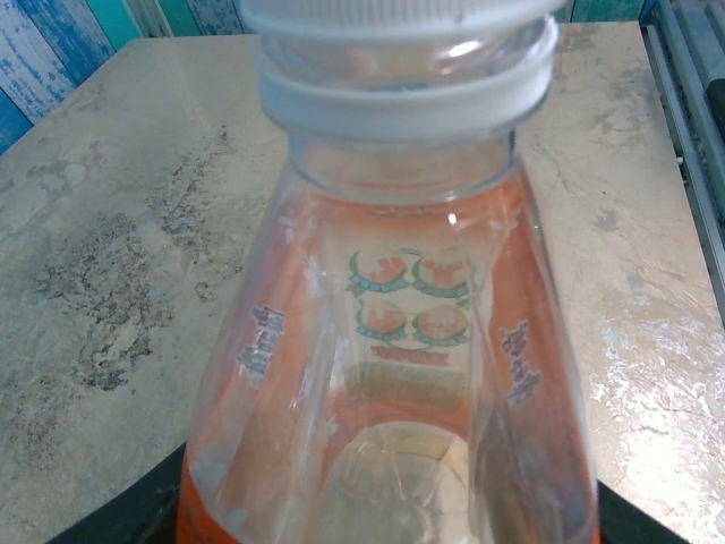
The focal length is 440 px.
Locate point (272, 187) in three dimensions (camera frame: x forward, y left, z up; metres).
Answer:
(0.408, 0.085, 0.078)

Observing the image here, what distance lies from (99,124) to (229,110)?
16.7 centimetres

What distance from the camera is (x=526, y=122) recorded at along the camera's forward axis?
0.416m

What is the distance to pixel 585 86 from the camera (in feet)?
1.443

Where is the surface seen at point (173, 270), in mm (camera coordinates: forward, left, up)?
(360, 156, 2)

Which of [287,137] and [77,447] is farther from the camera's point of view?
[287,137]

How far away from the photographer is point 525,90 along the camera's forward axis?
0.435 meters

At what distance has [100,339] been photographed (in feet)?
1.070

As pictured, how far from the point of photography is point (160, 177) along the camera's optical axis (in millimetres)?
443

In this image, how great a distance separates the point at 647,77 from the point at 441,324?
1.196 ft

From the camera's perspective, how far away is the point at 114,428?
280 mm

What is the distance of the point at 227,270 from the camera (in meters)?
0.352

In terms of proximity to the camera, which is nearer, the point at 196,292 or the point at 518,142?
the point at 196,292

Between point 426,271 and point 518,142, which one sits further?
point 518,142

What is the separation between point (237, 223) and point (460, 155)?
202mm

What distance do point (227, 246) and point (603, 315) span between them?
28.6 cm

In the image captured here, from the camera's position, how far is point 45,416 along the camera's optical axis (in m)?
0.292

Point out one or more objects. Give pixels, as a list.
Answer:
- orange bottle (398, 374)
